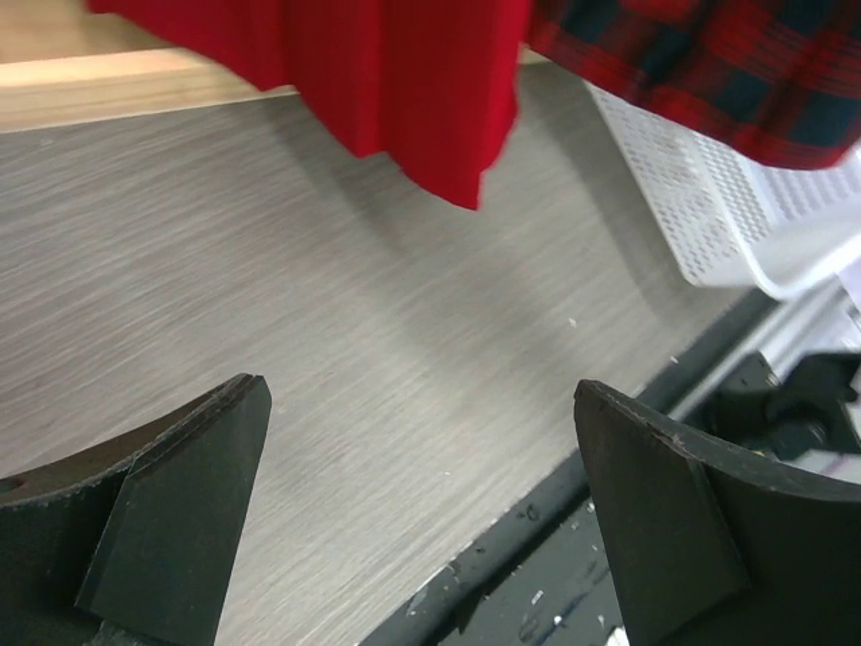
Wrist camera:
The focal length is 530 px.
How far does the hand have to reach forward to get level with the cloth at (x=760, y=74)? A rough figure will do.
~308 millimetres

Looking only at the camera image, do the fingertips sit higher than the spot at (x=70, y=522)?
Yes

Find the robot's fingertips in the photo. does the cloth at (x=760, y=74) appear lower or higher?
Higher

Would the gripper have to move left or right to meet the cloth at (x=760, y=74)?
Right

